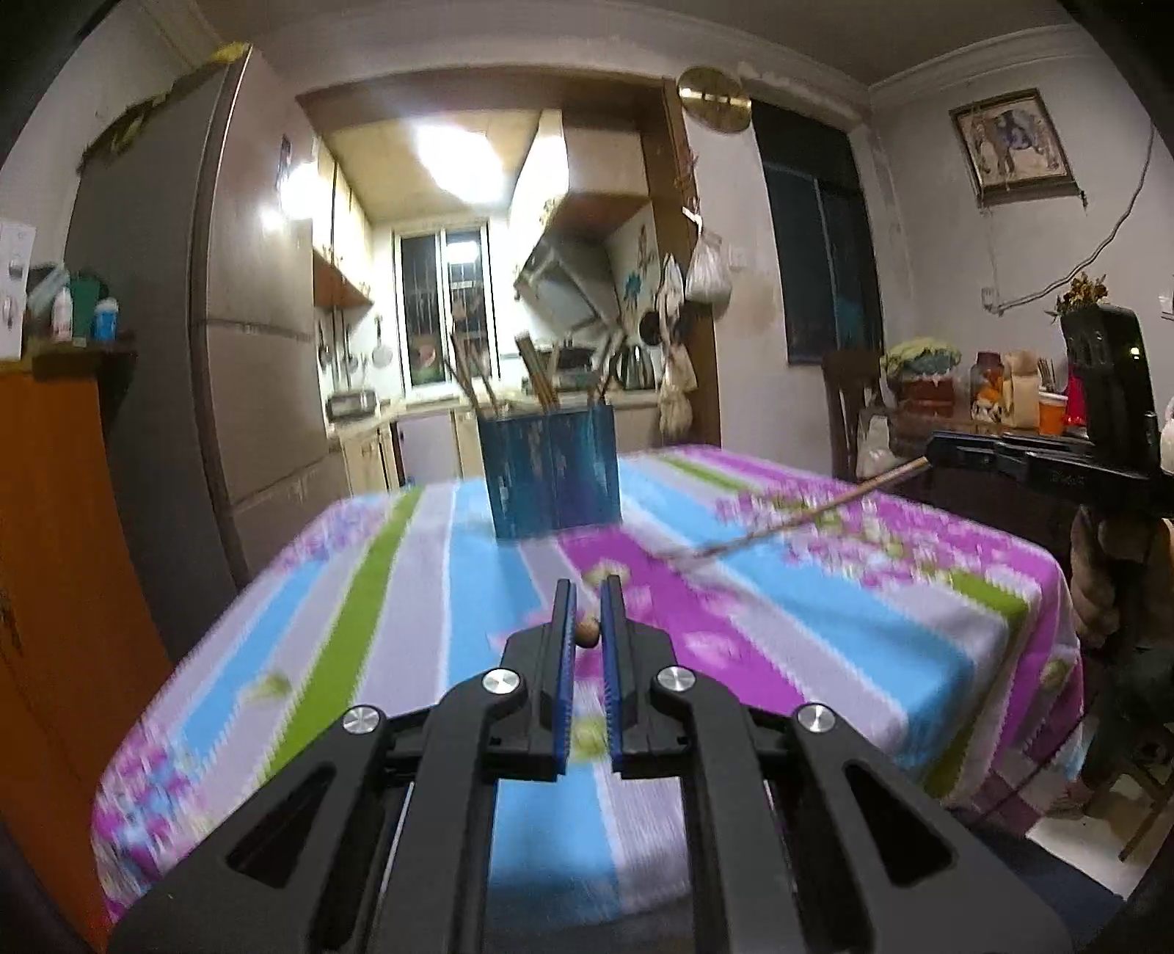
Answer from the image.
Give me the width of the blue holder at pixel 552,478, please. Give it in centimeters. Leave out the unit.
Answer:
14.6
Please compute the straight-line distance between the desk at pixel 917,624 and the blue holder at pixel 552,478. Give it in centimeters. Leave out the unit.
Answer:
37.1
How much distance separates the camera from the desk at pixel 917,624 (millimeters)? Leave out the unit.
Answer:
233
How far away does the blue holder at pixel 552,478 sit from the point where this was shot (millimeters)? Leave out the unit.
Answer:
479
